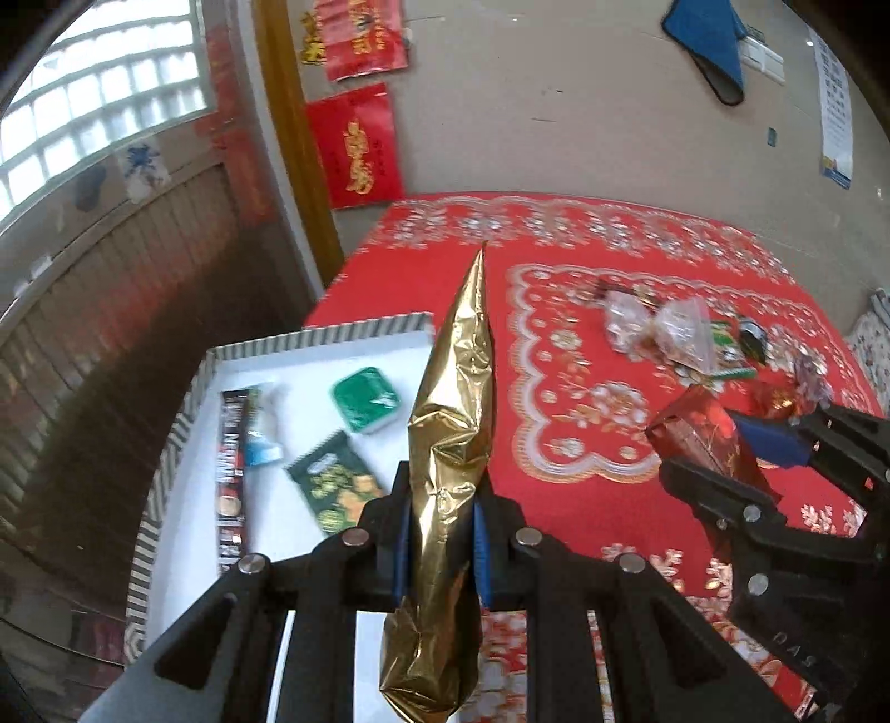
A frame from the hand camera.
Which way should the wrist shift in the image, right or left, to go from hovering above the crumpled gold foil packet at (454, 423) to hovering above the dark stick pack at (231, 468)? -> Left.
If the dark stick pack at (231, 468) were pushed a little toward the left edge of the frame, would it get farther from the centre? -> Yes.
